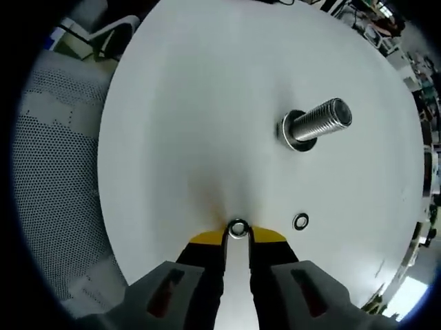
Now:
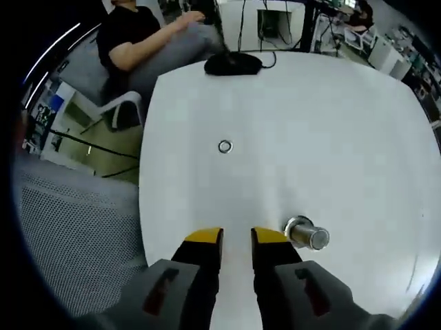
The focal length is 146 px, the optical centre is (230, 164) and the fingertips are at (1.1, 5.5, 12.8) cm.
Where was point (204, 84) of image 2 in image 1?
[216, 0]
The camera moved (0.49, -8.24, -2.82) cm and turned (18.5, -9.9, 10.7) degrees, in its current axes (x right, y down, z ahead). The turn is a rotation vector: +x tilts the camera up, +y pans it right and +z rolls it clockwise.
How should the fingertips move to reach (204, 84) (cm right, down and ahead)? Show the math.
Match in image 1: (216, 0)
Lens distortion: too large to triangulate
Estimated depth ≈ 24.2 cm
Right of the camera ≈ -5.0 cm
Down from the camera ≈ -14.9 cm
Offset = (right, down, depth) − fingertips = (-5.0, -14.9, 24.2) − (1.1, 5.5, 12.8) = (-6.1, -20.4, 11.4) cm
Would closing now pinch that exact spot? no
